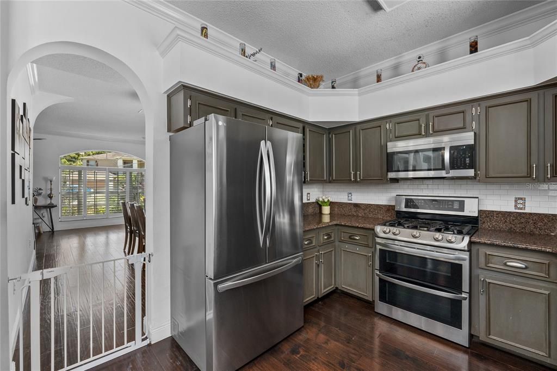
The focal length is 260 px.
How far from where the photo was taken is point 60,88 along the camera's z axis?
385 centimetres

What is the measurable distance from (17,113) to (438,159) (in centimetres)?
386

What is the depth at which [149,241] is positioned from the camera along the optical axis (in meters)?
2.29

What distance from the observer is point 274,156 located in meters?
2.15

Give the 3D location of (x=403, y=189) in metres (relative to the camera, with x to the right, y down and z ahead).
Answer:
(1.56, 0.04, 3.20)

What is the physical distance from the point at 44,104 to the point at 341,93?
4.61m

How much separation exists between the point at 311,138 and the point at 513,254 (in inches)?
88.7

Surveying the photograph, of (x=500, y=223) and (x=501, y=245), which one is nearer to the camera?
(x=501, y=245)

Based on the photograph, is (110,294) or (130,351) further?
(110,294)

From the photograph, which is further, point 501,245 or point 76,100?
point 76,100

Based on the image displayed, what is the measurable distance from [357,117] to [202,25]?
2.01 m

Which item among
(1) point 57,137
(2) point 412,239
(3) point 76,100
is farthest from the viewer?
(1) point 57,137

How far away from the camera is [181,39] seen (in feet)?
6.75

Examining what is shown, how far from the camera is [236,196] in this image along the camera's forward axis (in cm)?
188

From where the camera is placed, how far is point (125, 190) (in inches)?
350

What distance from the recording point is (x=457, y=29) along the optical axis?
270cm

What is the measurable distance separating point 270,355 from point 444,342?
1513mm

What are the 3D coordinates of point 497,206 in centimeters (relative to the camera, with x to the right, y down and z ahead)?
(218, 21, 256)

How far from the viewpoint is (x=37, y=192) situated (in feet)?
22.7

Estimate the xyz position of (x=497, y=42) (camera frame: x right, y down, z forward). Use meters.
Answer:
(2.24, -1.46, 2.62)

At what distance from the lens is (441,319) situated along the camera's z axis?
227 centimetres

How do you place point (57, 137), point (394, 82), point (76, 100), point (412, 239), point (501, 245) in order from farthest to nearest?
1. point (57, 137)
2. point (76, 100)
3. point (394, 82)
4. point (412, 239)
5. point (501, 245)

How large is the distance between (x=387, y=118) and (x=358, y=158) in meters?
0.57
